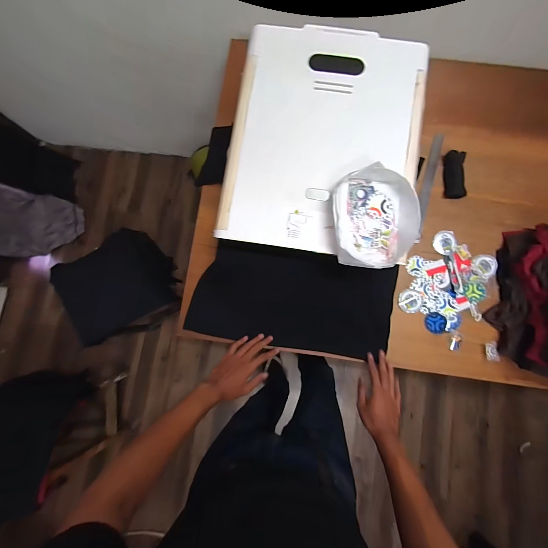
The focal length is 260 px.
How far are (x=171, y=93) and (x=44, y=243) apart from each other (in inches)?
53.63

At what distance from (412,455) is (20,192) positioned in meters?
2.591

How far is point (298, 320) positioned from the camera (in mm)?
746

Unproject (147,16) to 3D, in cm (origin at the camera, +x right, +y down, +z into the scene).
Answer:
(-81.6, -165.9, 166.4)

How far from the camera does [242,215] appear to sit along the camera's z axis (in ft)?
1.809

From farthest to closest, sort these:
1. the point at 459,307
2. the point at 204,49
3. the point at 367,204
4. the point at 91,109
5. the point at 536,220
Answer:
the point at 204,49 > the point at 91,109 > the point at 536,220 > the point at 459,307 > the point at 367,204

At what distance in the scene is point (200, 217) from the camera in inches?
27.66

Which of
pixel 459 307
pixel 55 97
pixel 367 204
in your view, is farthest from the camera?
pixel 55 97

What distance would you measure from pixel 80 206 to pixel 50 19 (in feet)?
3.040

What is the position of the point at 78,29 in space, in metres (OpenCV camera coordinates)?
(-1.082, -1.351, 1.426)

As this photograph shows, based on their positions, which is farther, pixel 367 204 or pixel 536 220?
pixel 536 220

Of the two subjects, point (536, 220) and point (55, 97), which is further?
point (55, 97)

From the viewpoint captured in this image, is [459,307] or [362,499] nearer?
[459,307]

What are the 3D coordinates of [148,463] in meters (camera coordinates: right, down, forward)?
(-0.185, 0.278, 0.379)

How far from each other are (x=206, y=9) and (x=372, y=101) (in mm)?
2059

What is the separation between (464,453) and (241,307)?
1.479 metres

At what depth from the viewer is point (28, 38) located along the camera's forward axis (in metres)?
1.282

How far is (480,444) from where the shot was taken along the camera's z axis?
4.353 feet

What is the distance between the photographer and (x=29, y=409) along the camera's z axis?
1.181 meters

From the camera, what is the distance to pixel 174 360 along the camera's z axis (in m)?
1.431

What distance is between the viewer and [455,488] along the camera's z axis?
132.8cm

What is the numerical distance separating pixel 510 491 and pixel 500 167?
5.749 ft

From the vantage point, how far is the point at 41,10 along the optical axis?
1280 millimetres
